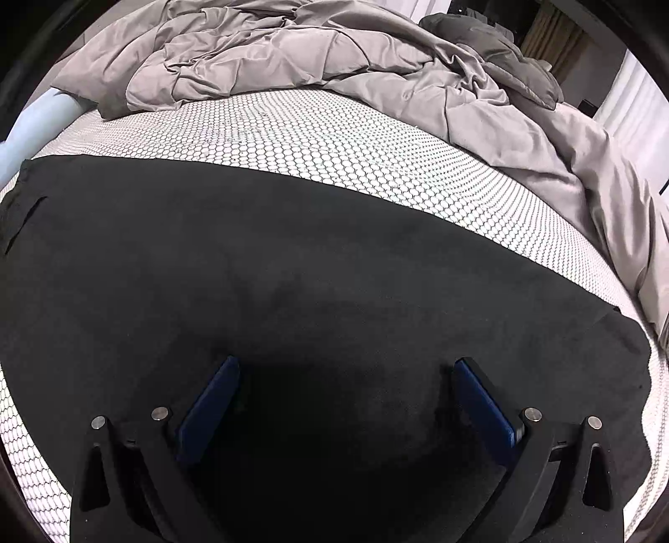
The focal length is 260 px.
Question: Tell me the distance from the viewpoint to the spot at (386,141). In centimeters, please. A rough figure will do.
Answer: 28 centimeters.

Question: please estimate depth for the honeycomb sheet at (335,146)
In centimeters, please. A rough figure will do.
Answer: 25 centimeters.

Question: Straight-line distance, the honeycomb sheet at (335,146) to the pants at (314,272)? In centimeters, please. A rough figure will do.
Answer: 18 centimeters.

